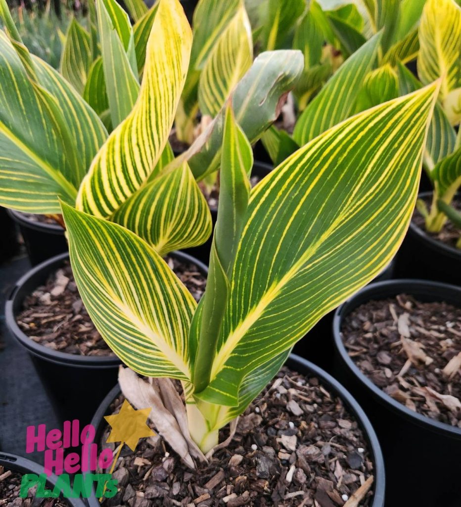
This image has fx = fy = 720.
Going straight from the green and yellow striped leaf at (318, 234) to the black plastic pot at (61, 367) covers 32.9 cm.
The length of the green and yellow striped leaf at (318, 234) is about 24.9 cm.
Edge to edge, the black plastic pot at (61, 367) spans 19.0 cm.
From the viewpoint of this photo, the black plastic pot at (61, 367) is 68.1 cm away.
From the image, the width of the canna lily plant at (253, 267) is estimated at 28.2 cm.
